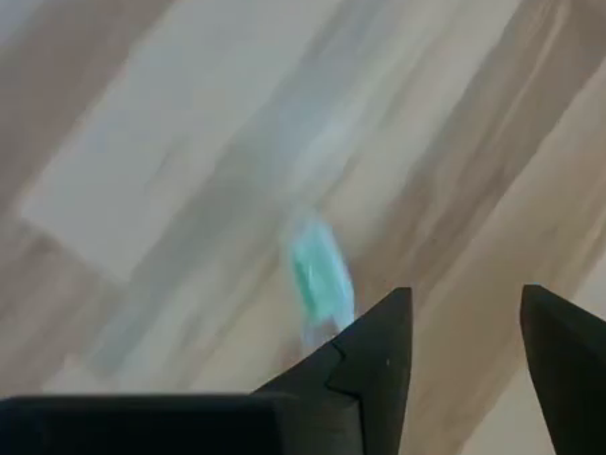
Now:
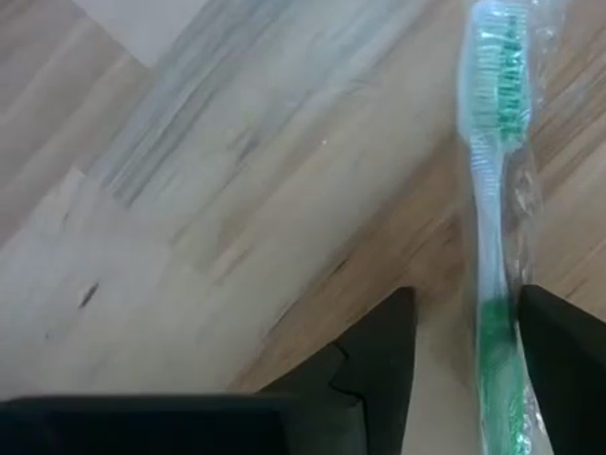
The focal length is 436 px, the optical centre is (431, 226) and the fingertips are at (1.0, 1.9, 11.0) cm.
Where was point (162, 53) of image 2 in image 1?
[127, 275]
